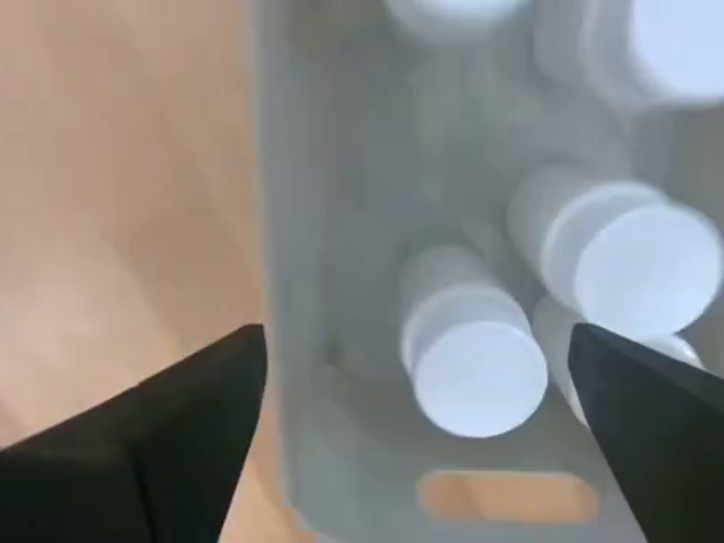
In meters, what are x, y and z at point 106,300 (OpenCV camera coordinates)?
(-0.114, 0.013, 0.217)

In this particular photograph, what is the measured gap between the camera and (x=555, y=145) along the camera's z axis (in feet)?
0.606

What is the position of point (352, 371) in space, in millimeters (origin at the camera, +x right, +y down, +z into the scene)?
(-4, 45, 222)

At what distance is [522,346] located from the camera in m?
0.131

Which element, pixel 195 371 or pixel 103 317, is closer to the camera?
pixel 195 371

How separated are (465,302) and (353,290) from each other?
79mm

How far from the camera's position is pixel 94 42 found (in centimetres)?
17.8

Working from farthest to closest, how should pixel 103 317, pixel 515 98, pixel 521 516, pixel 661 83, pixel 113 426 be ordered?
pixel 521 516
pixel 103 317
pixel 515 98
pixel 661 83
pixel 113 426

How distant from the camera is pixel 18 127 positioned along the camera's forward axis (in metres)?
0.190

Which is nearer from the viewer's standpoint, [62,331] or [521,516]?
[62,331]

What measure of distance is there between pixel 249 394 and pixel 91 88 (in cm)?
14.8

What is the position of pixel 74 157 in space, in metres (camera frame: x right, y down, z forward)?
(-0.115, -0.045, 0.194)

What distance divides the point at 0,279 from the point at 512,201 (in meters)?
0.222

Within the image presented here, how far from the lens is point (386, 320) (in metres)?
0.213

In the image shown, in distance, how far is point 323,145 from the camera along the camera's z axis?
18.7 cm

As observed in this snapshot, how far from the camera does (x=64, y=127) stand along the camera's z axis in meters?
0.190

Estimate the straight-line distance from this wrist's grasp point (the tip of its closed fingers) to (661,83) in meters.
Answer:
0.085

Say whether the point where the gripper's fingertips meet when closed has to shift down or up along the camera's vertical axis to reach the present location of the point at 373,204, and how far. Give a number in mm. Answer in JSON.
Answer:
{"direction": "up", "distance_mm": 45}

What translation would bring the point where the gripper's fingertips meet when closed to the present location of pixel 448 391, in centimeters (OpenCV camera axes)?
(1.2, 1.5, 2.5)

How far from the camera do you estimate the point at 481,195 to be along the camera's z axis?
0.632 feet

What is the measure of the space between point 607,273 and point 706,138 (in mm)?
92

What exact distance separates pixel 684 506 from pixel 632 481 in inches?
0.46

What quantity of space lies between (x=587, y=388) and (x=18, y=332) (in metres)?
0.241

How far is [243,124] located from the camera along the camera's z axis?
0.188 metres

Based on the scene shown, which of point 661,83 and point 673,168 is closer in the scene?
point 661,83

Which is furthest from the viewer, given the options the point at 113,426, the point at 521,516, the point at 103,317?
the point at 521,516

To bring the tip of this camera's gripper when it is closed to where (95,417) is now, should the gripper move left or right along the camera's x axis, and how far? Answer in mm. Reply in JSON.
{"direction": "left", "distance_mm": 46}
